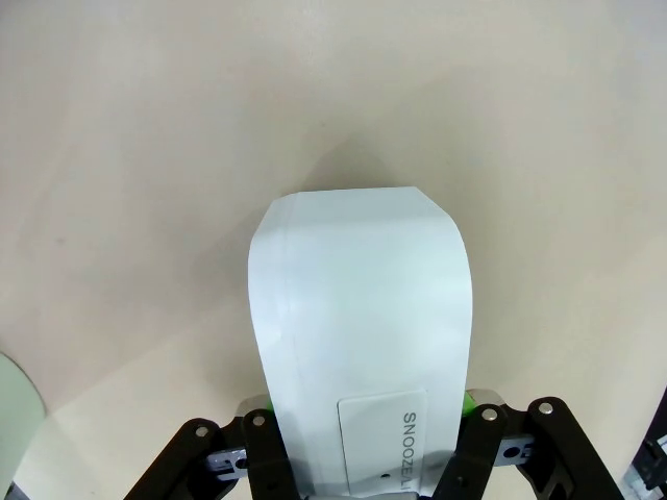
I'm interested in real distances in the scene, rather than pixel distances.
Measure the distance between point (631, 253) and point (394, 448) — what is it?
0.517ft

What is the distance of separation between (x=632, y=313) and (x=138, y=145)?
0.847ft

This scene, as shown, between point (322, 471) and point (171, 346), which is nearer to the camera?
point (322, 471)

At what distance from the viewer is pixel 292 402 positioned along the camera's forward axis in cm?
8.3

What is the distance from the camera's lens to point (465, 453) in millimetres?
82

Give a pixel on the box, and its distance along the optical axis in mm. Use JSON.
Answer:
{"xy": [360, 333], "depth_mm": 77}

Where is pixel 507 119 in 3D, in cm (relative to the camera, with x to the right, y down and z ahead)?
(6.7, -5.3, 12.9)

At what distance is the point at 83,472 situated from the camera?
21.2 cm

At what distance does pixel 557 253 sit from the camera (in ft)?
0.49

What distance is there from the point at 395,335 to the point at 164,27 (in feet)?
0.44

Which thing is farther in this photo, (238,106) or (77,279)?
(77,279)

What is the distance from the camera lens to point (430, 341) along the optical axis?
0.08 metres

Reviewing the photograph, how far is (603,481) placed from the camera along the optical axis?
62mm

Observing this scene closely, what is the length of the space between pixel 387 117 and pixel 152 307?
12.8 centimetres

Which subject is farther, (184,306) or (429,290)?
(184,306)

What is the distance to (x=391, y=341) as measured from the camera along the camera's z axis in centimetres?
7.8

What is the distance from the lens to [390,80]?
0.410ft

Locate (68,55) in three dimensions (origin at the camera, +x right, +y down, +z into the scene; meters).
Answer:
(-0.112, -0.084, 0.114)
